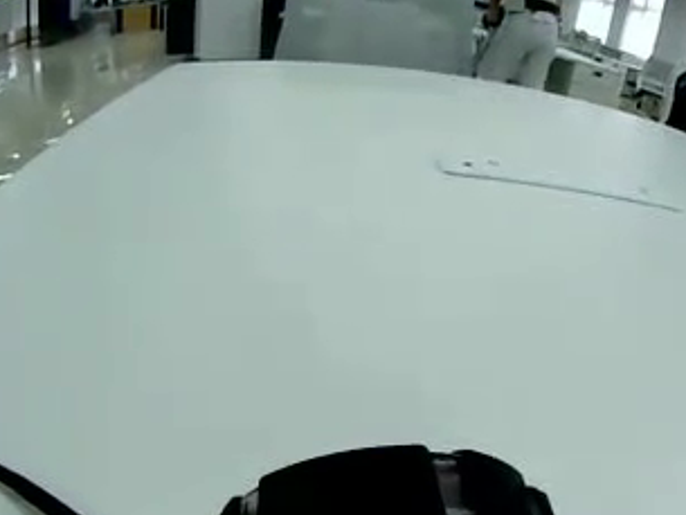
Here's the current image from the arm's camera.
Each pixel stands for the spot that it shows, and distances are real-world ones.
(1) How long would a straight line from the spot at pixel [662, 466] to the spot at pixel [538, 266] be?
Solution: 172 millimeters
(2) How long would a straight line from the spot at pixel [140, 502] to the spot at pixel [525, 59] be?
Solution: 2510 millimeters
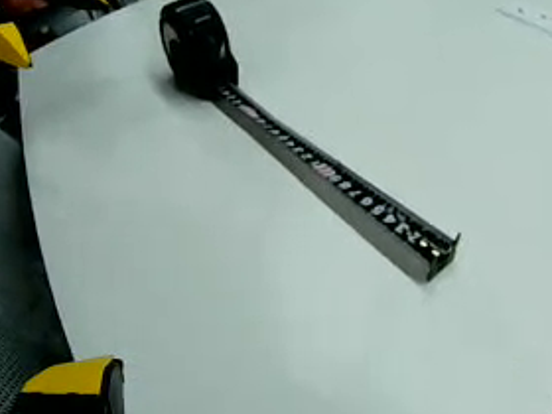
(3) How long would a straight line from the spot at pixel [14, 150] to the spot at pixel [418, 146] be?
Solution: 394 millimeters
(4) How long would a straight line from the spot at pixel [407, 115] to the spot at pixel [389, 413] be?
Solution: 225 millimeters
